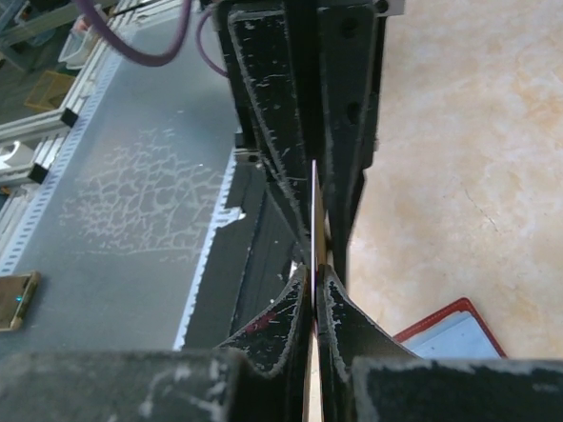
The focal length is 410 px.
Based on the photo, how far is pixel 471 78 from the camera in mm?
414

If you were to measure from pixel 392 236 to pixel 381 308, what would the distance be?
6.8 centimetres

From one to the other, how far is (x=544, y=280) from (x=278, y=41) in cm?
26.6

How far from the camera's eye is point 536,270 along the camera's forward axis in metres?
0.294

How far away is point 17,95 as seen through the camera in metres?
3.408

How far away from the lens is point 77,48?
2677 millimetres

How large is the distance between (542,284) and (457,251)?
6.8 centimetres

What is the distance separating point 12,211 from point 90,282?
11.64 inches

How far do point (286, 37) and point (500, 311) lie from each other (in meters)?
0.257

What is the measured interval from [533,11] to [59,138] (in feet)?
2.513

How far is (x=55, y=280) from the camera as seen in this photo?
57.2 centimetres

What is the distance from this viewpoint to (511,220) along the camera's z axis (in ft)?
1.058

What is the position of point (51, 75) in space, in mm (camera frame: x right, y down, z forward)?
(-1586, -941, 3056)

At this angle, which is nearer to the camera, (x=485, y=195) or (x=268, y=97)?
(x=268, y=97)

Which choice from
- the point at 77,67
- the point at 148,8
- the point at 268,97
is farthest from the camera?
the point at 77,67

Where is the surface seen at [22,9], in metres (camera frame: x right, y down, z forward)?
(-2.018, -1.584, 3.477)

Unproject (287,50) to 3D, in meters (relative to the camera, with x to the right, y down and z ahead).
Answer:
(0.003, -0.060, 0.156)

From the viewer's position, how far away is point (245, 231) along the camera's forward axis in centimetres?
45.2

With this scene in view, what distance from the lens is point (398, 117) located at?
0.435 metres

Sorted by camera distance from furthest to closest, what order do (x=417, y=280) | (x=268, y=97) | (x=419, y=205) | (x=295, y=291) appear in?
(x=419, y=205) > (x=417, y=280) > (x=268, y=97) > (x=295, y=291)

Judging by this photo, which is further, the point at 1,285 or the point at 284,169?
the point at 1,285

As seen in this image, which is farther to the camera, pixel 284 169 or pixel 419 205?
pixel 419 205

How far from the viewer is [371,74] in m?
0.174
